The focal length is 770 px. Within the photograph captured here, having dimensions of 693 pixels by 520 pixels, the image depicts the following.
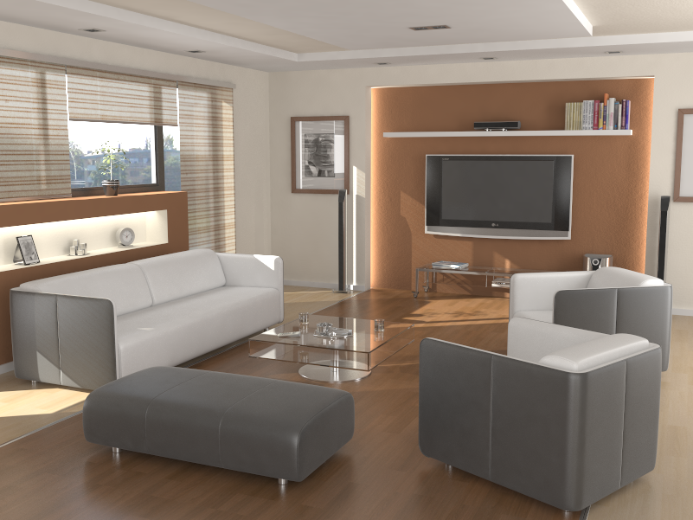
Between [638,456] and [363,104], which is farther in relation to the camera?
[363,104]

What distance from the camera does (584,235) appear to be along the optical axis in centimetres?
800

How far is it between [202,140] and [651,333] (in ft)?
15.4

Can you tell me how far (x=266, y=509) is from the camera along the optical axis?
3426 millimetres

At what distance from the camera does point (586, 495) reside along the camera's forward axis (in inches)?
130

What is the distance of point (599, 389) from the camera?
3274 mm

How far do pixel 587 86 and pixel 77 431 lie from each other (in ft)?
19.5

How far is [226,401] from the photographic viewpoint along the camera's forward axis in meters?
3.82

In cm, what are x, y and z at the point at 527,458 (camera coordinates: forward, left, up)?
(340, -80, -88)

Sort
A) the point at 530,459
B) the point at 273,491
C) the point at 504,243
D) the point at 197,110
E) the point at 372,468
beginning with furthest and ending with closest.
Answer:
the point at 504,243 > the point at 197,110 > the point at 372,468 > the point at 273,491 > the point at 530,459

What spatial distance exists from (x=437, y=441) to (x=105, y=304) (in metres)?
2.32

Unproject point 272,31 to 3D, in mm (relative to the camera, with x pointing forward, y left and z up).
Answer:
(6490, 622, 1934)

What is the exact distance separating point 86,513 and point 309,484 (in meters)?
1.01

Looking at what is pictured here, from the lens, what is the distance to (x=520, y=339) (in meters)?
4.24

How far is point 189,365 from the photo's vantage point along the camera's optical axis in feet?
18.8

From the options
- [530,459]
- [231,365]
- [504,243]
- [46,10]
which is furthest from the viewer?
[504,243]

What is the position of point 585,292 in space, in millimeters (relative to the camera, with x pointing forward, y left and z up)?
(5164, -1613, -222)

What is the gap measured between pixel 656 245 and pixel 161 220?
4.80 metres

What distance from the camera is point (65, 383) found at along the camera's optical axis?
16.7 feet

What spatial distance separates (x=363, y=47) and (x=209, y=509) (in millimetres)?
4616

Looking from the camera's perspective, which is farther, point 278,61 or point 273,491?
point 278,61

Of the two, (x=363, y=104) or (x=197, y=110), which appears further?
(x=363, y=104)

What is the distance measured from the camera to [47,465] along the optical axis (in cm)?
392
